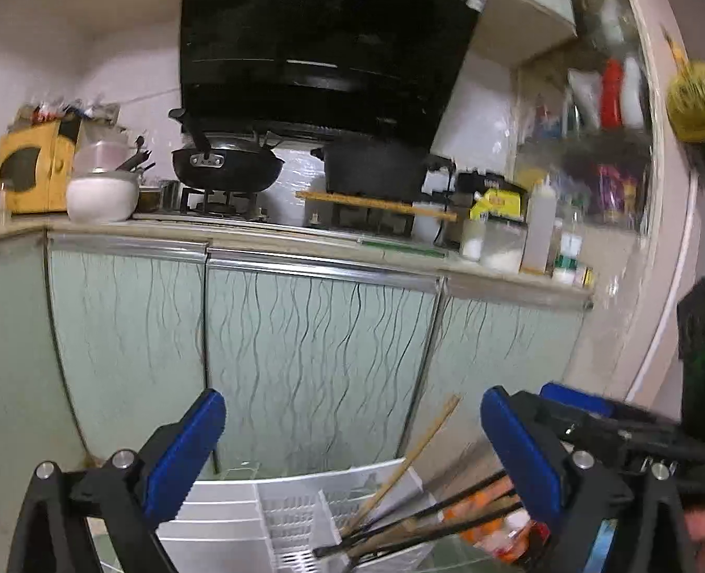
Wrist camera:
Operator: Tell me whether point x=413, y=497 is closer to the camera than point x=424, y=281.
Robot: Yes
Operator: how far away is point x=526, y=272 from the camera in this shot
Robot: 71.1 centimetres
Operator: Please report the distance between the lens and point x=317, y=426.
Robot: 66.0 centimetres
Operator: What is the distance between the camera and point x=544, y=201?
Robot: 66.9 centimetres
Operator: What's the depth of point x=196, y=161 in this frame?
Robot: 66.3 centimetres
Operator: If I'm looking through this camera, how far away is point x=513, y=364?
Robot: 66.3 centimetres
